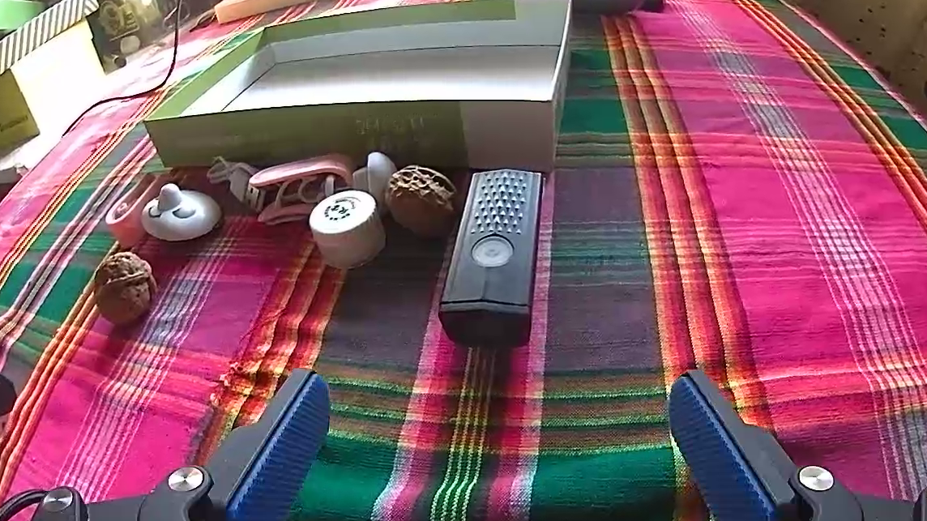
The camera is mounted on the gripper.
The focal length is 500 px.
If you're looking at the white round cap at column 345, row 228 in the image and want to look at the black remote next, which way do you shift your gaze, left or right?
right
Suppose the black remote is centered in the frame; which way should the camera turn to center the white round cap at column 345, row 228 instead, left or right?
left
